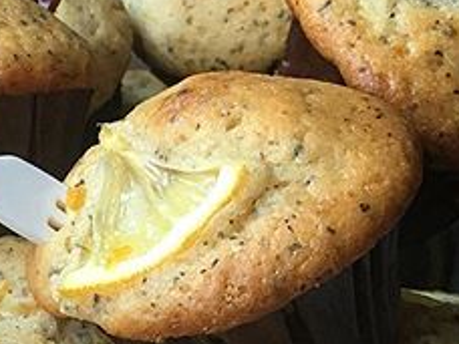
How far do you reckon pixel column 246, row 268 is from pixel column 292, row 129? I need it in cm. 2.6 centimeters
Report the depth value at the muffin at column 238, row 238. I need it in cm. 35.1 centimeters
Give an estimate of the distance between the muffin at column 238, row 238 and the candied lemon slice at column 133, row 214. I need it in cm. 2.0 centimeters
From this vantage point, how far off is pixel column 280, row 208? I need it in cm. 35.2 centimeters
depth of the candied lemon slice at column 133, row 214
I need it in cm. 36.3 centimeters
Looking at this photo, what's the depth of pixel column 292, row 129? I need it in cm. 35.8 centimeters
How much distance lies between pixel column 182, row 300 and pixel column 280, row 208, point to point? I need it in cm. 2.1 centimeters
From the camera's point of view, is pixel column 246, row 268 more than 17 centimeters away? yes
